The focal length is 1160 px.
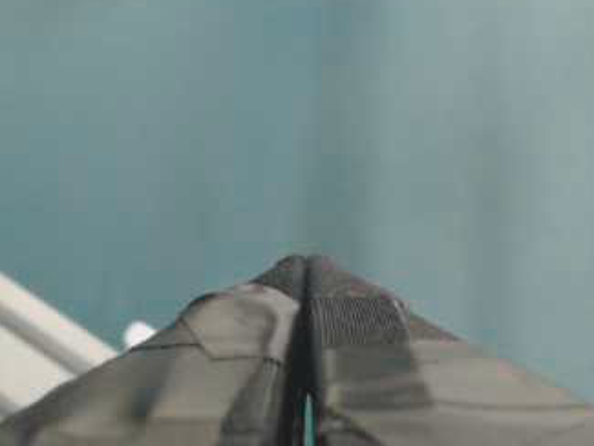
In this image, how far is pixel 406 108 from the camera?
1.942 feet

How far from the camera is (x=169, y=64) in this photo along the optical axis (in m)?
0.590

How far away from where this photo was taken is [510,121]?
596mm

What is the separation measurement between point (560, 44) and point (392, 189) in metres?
0.158

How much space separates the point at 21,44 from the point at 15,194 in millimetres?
102

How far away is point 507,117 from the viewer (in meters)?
0.596

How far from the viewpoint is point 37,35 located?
1.937 ft

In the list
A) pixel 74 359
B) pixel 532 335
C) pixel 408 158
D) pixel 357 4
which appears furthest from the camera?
pixel 357 4

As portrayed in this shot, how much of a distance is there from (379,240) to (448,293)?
4.1 cm

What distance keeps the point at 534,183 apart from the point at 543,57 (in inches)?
3.89

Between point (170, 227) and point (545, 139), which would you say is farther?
point (545, 139)

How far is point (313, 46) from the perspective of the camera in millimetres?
614

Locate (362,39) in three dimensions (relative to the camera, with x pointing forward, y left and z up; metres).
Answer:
(0.624, -0.035, 0.098)

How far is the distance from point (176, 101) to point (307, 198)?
0.281 feet

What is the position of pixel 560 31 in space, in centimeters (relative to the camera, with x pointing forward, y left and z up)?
(65.1, -14.8, 10.7)

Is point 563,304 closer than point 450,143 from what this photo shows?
Yes

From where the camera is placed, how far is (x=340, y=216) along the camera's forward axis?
0.537 metres

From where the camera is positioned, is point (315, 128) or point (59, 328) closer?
point (59, 328)

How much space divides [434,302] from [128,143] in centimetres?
16.2

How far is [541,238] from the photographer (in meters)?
0.543

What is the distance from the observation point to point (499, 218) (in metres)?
0.549

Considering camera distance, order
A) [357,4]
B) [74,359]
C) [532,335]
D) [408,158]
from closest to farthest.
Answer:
[74,359] < [532,335] < [408,158] < [357,4]

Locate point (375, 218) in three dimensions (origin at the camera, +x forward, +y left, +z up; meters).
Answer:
(0.539, -0.036, 0.002)
